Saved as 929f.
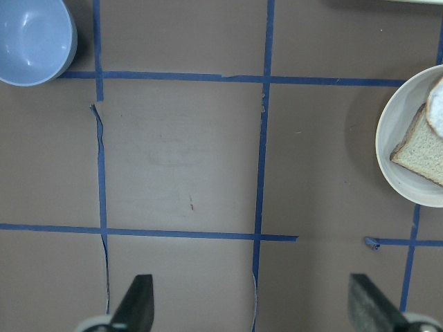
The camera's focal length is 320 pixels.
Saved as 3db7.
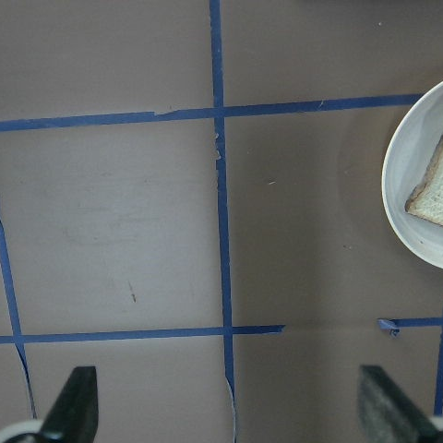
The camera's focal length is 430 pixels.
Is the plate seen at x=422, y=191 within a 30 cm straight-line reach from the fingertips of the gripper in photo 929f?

No

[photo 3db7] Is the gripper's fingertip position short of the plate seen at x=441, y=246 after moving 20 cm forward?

Yes

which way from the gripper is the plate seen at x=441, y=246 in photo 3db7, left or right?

Right

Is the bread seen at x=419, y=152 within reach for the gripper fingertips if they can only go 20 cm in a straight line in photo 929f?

No

